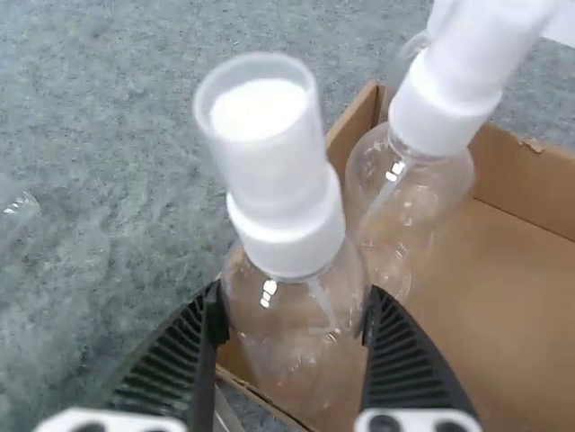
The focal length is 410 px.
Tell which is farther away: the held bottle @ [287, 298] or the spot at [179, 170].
My answer is the spot at [179, 170].
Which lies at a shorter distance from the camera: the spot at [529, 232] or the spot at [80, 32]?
The spot at [529, 232] is nearer the lens.
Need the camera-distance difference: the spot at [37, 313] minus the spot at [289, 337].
105 mm behind.
